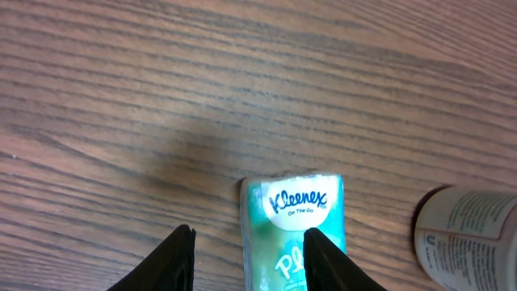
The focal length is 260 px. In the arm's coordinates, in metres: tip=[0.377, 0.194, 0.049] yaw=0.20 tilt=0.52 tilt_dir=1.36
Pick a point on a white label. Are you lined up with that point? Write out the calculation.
White label: at (299, 198)
Spot straight below the gripper: (240, 218)
Offset right in the image: about 0.028 m
Offset up in the image: about 0.011 m
Image right, in the arm's axes = (cos(yaw), sin(yaw)) = (cos(0.20), sin(0.20)) = (0.980, 0.199)
Image up, in the arm's axes = (-sin(yaw), cos(yaw)) = (-0.199, 0.980)
Move = offset right * image right + offset up * image up = 0.028 * (0.980, 0.199) + 0.011 * (-0.199, 0.980) = (0.025, 0.016) m
New position = tip + move = (0.377, 0.194) + (0.025, 0.016) = (0.402, 0.210) m
Length of the move = sqrt(0.025^2 + 0.016^2) = 0.030 m
Lined up (within 0.02 m)? 0.030 >= 0.02, so no
